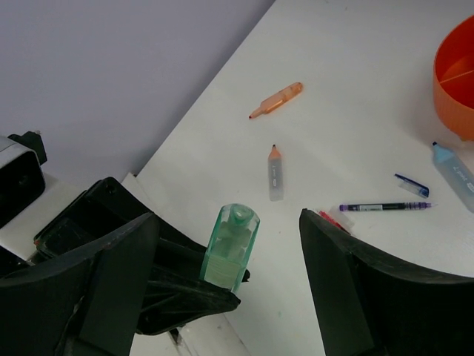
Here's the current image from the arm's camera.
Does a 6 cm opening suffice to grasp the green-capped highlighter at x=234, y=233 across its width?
yes
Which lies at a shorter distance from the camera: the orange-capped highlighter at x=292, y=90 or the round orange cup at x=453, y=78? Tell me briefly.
It looks like the round orange cup is nearer.
